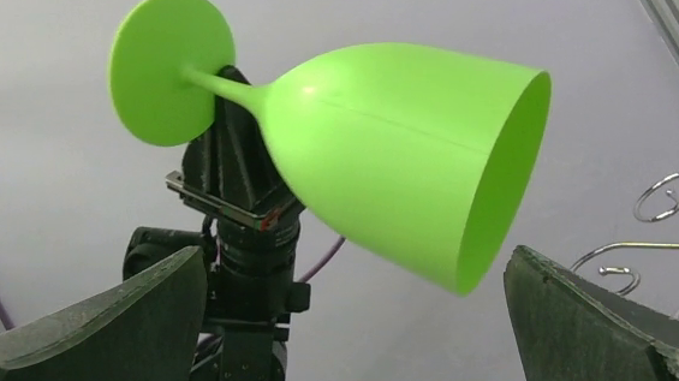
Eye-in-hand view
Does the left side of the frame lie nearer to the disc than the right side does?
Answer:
yes
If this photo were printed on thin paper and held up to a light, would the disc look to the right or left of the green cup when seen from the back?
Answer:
right
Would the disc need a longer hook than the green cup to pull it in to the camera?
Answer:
yes
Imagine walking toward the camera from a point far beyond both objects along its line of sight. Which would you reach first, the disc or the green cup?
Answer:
the disc
